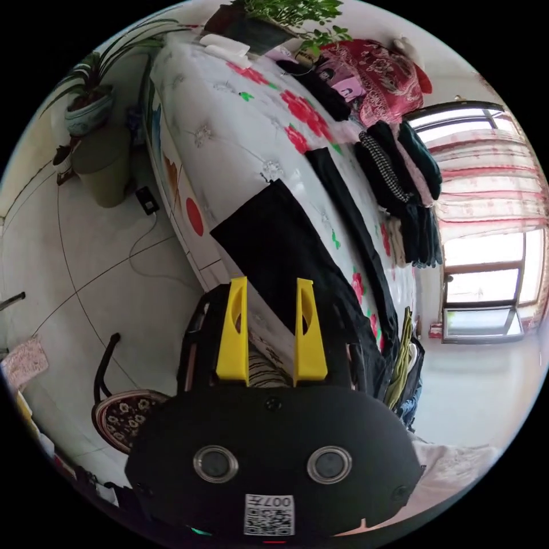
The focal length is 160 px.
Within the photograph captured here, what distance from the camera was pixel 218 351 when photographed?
0.224 feet

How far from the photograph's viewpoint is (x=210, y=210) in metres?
0.209

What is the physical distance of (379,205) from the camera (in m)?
0.572

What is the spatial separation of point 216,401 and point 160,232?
95.4 centimetres

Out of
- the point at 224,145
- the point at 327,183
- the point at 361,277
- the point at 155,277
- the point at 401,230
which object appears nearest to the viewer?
the point at 224,145

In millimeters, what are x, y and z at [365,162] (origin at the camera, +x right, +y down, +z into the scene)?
(339, -444, 463)

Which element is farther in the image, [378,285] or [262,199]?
[378,285]

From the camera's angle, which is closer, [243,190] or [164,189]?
[243,190]

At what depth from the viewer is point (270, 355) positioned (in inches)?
14.56

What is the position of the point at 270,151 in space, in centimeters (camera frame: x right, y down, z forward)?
(-0.8, -18.0, 18.7)

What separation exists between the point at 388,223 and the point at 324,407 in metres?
0.836

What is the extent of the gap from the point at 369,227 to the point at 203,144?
1.541 ft

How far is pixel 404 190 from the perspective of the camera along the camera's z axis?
42.3 centimetres

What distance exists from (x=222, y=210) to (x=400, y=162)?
620mm

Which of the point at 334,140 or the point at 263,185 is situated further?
the point at 334,140

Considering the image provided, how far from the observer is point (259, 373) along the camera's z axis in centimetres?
38.5

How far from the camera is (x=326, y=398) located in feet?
0.153

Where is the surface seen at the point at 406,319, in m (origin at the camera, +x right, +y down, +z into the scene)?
(0.841, 0.267, 0.813)

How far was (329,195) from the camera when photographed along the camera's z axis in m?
0.282

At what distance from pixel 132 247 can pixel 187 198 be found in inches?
26.02

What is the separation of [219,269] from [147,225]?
702 millimetres

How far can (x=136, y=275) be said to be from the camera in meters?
0.636

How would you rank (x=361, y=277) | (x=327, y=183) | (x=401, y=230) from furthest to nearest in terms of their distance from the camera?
1. (x=401, y=230)
2. (x=361, y=277)
3. (x=327, y=183)
